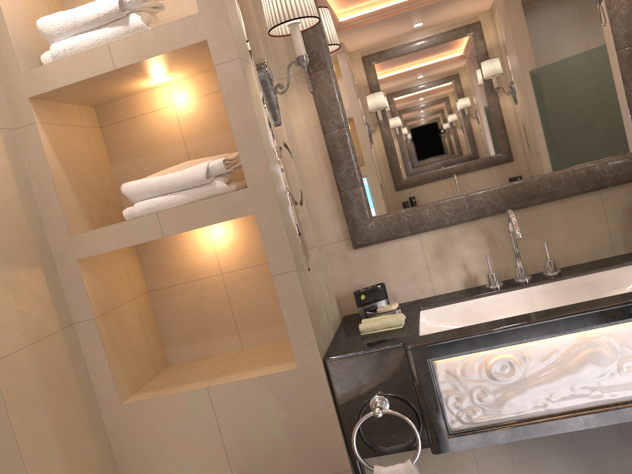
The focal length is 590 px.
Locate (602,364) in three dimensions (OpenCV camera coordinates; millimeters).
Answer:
(785, 349, 1622)

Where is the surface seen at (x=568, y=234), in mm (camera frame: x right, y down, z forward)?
(895, -9, 2091)

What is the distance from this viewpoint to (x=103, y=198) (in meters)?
2.13

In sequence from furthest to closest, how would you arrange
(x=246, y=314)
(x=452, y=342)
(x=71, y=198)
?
(x=246, y=314)
(x=71, y=198)
(x=452, y=342)

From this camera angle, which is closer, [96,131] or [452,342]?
[452,342]

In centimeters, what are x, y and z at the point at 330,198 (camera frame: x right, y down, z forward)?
(5, -14, 222)

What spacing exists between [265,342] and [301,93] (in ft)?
3.07

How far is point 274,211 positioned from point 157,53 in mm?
581

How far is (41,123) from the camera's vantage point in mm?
1885

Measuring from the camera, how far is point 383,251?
222 cm

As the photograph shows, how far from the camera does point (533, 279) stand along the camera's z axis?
2058 mm

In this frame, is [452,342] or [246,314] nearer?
[452,342]

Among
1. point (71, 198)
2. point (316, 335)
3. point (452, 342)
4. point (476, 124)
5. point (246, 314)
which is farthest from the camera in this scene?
point (246, 314)

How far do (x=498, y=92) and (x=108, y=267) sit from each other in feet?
4.85

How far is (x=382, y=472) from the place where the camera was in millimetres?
1731

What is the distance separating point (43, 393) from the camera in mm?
1723

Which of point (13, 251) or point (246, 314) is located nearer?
point (13, 251)

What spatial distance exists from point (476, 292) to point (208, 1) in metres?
1.29

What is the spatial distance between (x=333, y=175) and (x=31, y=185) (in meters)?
1.02

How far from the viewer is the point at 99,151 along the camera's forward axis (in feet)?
7.14

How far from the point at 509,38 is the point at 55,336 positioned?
1.77 meters

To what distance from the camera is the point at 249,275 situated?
2195 millimetres

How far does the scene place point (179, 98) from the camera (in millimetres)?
2151
